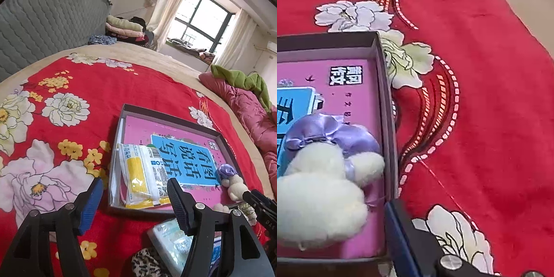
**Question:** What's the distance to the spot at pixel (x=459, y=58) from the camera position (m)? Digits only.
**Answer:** 0.308

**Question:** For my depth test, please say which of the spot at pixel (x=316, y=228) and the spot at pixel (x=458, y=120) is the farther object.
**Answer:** spot at pixel (x=458, y=120)

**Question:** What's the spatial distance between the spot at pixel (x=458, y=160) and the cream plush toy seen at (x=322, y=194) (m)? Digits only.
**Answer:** 0.117

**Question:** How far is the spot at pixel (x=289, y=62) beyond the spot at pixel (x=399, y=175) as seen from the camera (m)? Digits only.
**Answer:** 0.088

